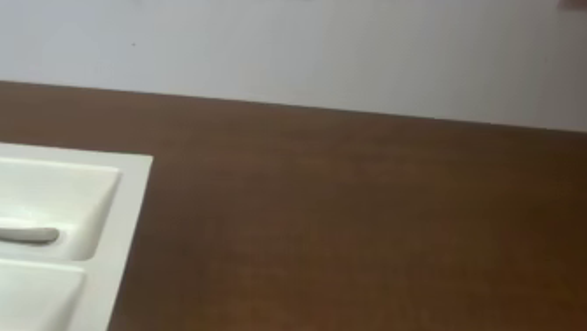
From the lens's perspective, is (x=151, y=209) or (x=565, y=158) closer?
(x=151, y=209)

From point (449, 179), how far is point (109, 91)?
35.3cm

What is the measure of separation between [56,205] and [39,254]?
4.2cm

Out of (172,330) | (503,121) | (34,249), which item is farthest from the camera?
(503,121)

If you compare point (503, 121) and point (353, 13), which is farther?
point (503, 121)

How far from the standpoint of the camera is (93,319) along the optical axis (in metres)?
0.259

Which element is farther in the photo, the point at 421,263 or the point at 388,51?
the point at 388,51

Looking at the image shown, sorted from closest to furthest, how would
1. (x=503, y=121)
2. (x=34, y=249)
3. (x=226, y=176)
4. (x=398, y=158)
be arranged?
(x=34, y=249) < (x=226, y=176) < (x=398, y=158) < (x=503, y=121)

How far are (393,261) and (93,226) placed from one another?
211mm

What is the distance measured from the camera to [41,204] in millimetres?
372

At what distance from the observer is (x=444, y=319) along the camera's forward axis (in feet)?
1.225

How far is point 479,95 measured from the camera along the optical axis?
2.122 feet

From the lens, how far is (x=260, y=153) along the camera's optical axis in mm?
525

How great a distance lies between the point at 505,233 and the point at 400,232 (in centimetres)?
8.7

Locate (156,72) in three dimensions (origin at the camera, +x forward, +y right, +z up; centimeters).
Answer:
(59.9, -14.6, 9.9)

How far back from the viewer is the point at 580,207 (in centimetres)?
53.0

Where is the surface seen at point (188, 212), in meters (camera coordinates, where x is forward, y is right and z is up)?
(0.426, -0.080, -0.036)

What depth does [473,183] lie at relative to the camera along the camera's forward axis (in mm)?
539

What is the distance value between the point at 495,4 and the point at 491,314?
33.7 cm

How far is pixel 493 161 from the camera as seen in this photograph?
582mm

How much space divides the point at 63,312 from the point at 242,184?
0.215 meters

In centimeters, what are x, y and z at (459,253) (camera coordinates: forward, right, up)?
(43.9, 12.1, -6.6)

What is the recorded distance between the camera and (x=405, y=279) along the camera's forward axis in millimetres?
401
